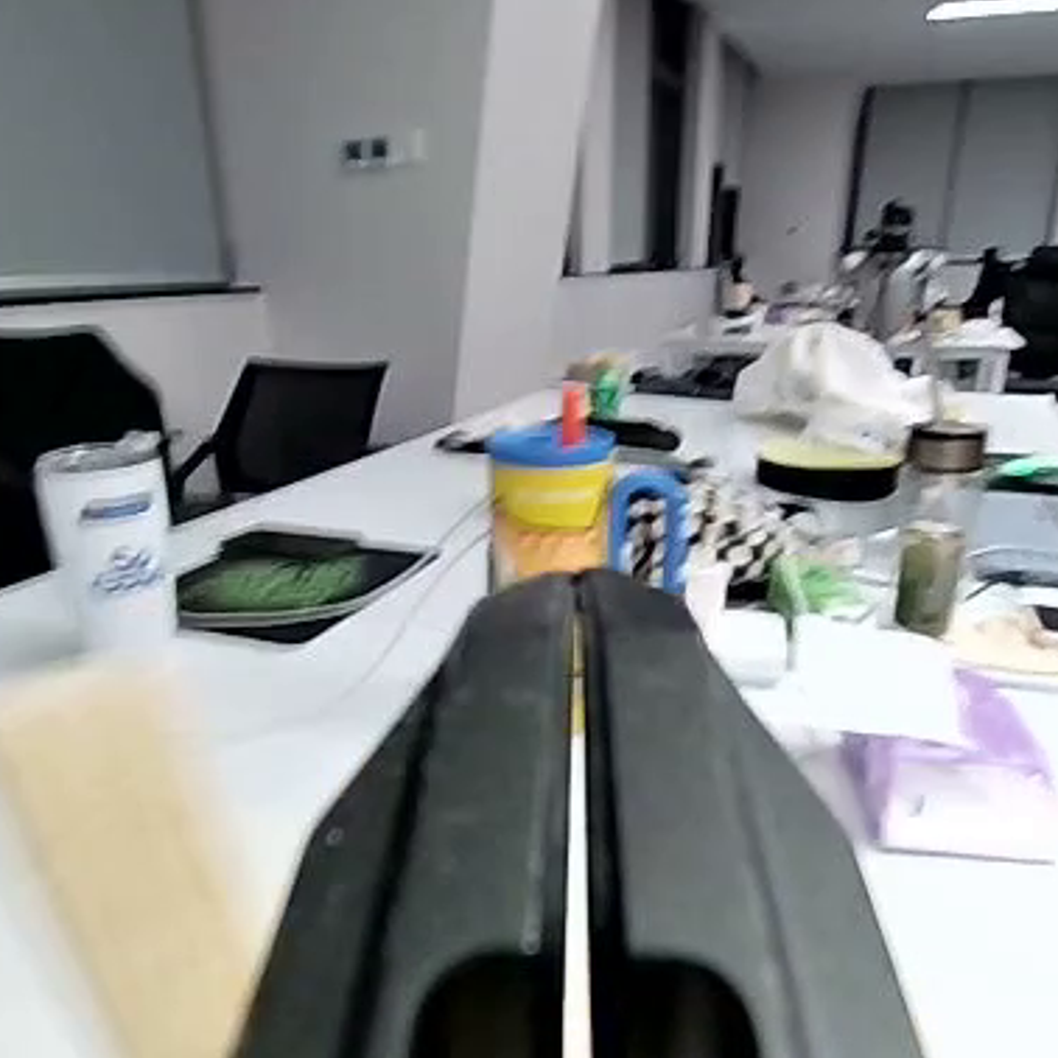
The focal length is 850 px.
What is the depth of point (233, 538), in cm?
100.9
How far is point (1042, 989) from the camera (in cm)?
38.8
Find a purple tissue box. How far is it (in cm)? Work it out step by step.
Position in the image: (978, 799)
Opposite edges: (877, 841), (1037, 747)
Apparent size = sqrt((1037 - 877)**2 + (841 - 747)**2) = 186 px
Real size ~ 10.3 cm
Depth = focal length * real size / apparent size = 850 * 10.3 / 186 = 47.1 cm
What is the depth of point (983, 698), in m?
0.511
